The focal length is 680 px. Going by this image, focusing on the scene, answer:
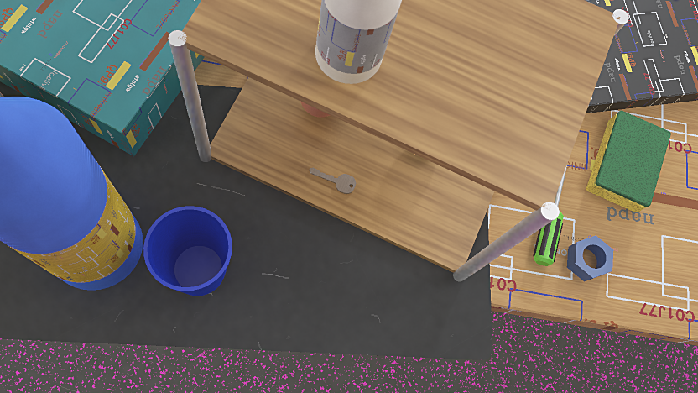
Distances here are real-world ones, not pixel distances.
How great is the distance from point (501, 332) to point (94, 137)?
93.6 cm

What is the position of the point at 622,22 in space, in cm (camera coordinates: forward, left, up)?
(51.6, -20.8, 13.2)

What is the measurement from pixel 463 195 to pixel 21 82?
0.45m

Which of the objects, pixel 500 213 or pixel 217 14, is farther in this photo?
pixel 500 213

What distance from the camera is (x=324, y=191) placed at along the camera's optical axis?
26.87 inches

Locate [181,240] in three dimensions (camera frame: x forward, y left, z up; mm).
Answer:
(630, 156, -41)

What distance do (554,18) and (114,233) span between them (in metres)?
0.38

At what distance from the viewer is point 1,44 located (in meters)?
0.63

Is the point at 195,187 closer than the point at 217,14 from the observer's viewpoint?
No

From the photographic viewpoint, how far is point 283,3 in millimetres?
488

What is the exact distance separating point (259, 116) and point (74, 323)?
268 mm

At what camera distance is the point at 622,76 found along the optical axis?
0.75 m

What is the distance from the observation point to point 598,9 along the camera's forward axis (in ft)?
1.70

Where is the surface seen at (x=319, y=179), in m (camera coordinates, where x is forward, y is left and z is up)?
(0.686, 0.030, 0.017)

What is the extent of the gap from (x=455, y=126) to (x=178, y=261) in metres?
0.32

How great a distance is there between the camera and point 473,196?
0.70 m

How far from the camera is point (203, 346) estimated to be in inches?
24.91

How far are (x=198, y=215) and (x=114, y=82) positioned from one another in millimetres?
160

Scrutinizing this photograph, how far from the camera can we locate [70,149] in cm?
42.8

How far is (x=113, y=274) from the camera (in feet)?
2.00
